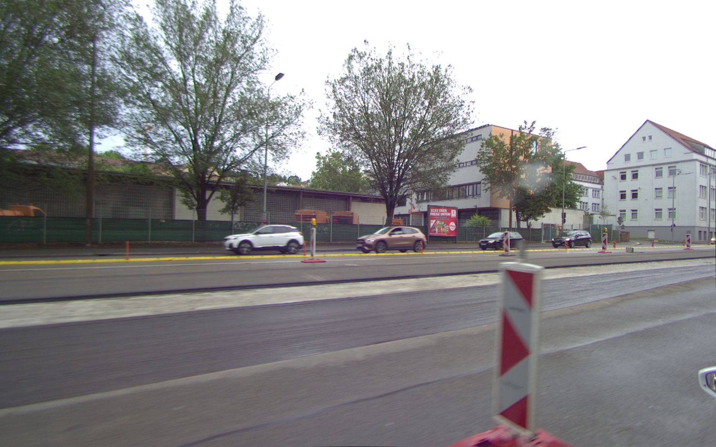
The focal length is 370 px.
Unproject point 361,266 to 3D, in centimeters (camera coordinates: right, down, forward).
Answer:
(1, 126, 1184)

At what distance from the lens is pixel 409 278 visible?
1061 centimetres

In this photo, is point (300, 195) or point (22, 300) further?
point (300, 195)

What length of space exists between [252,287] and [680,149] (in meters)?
84.8

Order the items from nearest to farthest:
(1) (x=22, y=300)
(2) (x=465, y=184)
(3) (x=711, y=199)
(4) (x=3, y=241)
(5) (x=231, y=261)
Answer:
(1) (x=22, y=300) → (5) (x=231, y=261) → (4) (x=3, y=241) → (2) (x=465, y=184) → (3) (x=711, y=199)

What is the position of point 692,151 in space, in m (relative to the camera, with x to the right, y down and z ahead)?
(59.90, -13.08, 66.33)

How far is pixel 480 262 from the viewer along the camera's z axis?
1418cm

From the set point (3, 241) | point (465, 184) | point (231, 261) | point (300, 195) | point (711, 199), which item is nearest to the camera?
point (231, 261)

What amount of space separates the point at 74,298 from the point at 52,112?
12546 mm

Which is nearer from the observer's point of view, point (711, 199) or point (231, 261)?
point (231, 261)

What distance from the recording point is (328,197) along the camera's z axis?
41.2 meters

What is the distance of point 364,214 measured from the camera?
143ft

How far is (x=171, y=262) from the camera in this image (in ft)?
41.1

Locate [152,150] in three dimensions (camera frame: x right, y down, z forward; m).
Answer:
(-11.01, -3.87, 19.41)

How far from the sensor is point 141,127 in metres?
20.6

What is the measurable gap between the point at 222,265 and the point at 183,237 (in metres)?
14.7

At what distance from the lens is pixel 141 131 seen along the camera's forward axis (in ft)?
66.7

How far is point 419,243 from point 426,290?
40.6 feet

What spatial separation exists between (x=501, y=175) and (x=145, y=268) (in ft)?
128

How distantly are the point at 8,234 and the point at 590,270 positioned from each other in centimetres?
2798

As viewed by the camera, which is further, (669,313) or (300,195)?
(300,195)

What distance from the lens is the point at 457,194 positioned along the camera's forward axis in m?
55.1

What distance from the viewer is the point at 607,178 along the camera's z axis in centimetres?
7629
